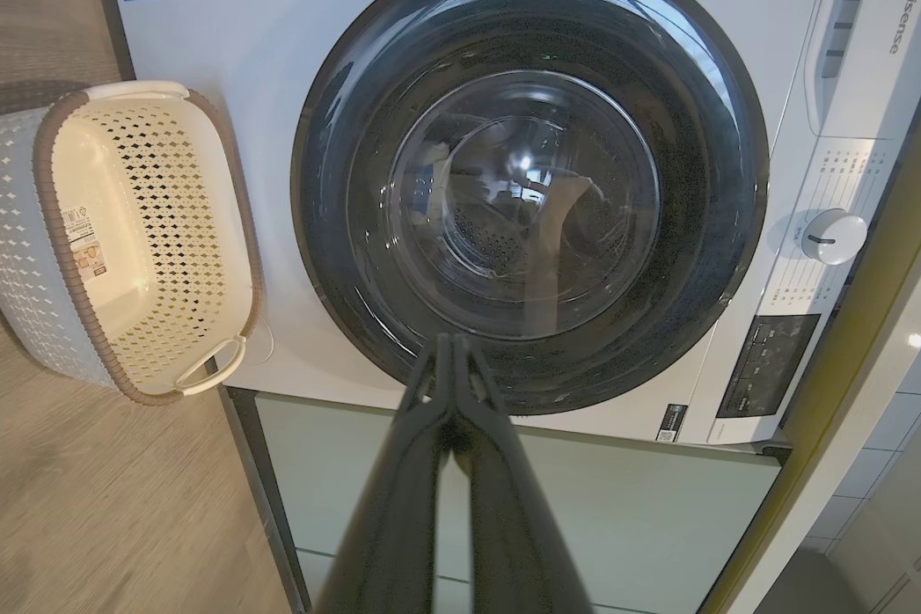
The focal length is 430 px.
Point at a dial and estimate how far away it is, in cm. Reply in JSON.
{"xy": [833, 235], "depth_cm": 40.3}
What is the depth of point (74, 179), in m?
0.439
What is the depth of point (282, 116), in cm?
46.4
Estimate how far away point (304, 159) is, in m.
0.441
